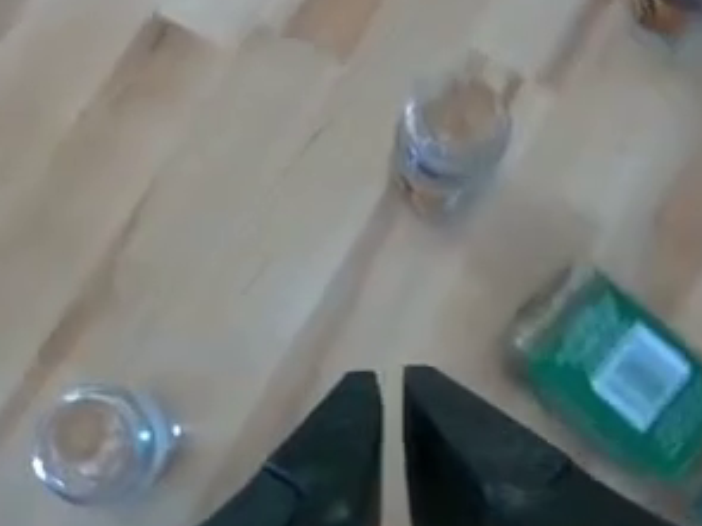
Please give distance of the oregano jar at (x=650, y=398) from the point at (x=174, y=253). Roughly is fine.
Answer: 191 mm
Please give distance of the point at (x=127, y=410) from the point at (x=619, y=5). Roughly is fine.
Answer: 274 mm
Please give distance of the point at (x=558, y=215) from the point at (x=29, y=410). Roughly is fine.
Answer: 232 mm
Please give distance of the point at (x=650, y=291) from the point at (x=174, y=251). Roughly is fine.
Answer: 198 mm
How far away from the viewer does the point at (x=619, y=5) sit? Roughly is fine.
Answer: 352 mm
